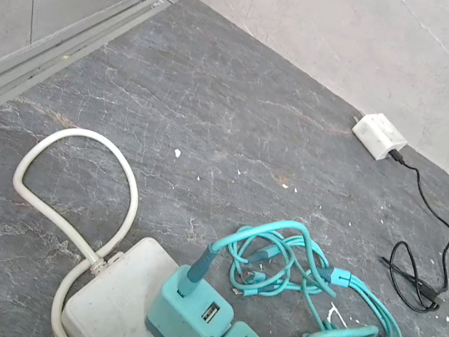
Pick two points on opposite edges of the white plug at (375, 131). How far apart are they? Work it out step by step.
True size: about 5.8 cm
Edge pixels: (363, 116), (390, 150)
Size in the image = sqrt((390 - 363)^2 + (150 - 116)^2) = 43 px
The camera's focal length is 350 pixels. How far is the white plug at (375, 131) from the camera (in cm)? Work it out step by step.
Distance = focal length * true size / size in the image = 350 * 5.8 / 43 = 47.2 cm
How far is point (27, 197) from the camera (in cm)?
27.1
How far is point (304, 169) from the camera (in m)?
0.433
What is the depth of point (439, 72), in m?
0.539
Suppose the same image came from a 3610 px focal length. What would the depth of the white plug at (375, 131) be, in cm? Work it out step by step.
Distance = focal length * true size / size in the image = 3610 * 5.8 / 43 = 486.9 cm
